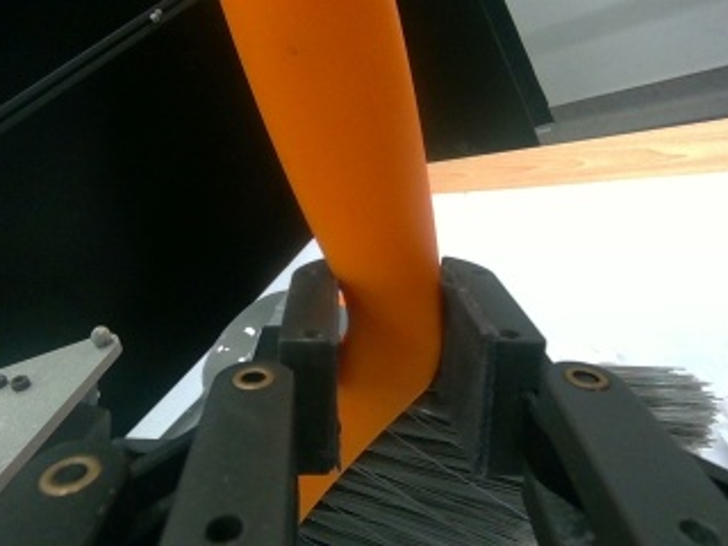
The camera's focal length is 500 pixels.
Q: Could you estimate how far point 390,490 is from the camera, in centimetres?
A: about 12.9 centimetres
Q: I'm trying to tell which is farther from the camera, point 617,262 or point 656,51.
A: point 656,51
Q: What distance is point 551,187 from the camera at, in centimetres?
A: about 42.9 centimetres
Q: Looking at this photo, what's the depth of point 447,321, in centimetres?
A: about 9.9 centimetres
